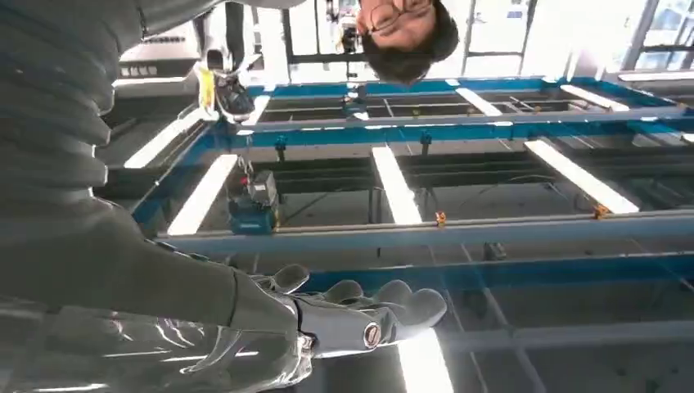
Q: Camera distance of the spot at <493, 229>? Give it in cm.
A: Approx. 255.4 cm
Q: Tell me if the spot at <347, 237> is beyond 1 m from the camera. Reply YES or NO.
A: YES
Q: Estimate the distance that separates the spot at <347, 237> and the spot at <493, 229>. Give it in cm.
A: Approx. 106.6 cm
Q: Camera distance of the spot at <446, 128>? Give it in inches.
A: Approx. 172.8 in
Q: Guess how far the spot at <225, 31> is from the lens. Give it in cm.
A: Approx. 161.4 cm
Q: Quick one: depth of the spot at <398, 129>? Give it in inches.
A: Approx. 170.6 in
